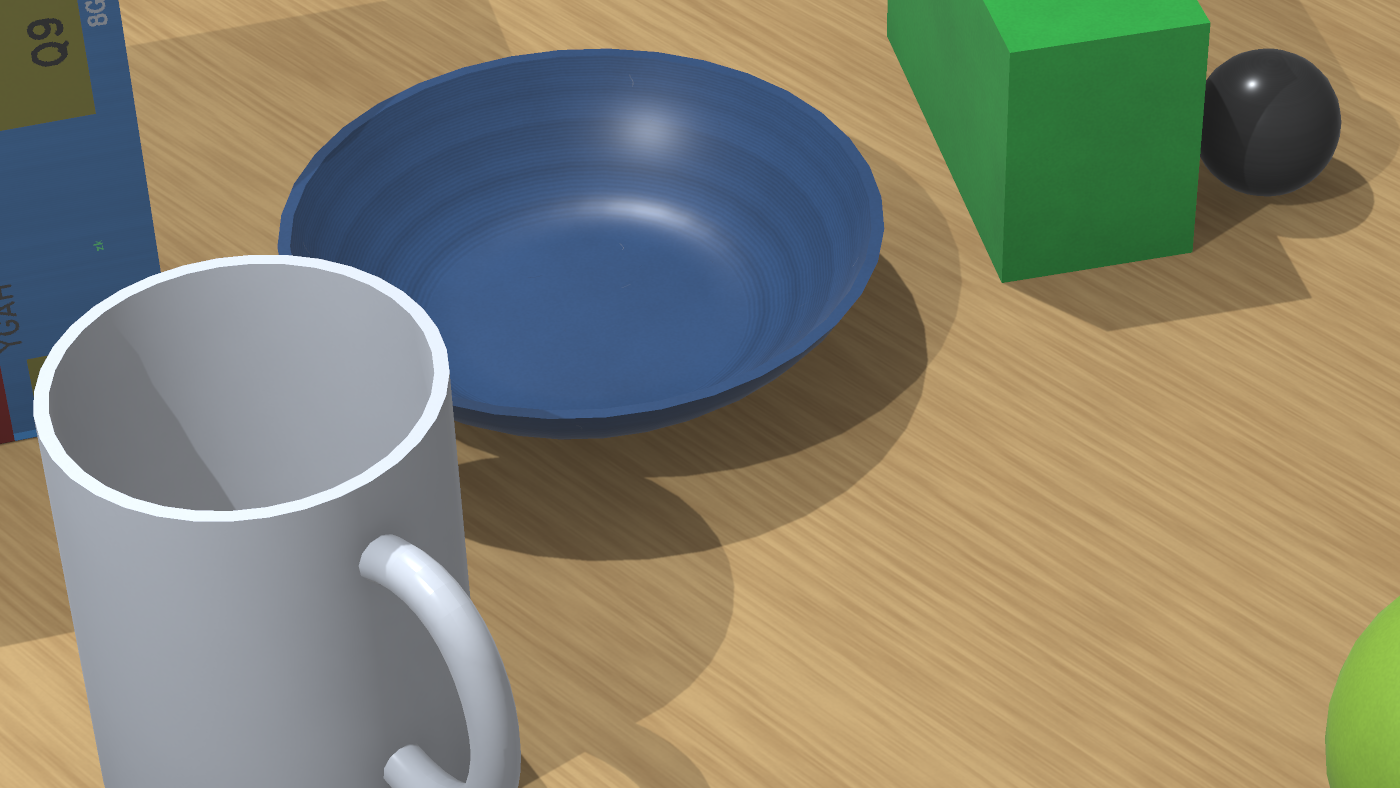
Which sits in front relative to the camera, point [229, 468] or the bowl at [599, 232]?
Options: the bowl at [599, 232] | point [229, 468]

point [229, 468]

How much is the distance from the bowl at [599, 232] to the block at [1063, 122]?
Options: 0.122 m | 0.026 m | 0.056 m

0.122 m

Of the mug at [280, 590] and the block at [1063, 122], which one is farther from the camera?
Options: the mug | the block

the block

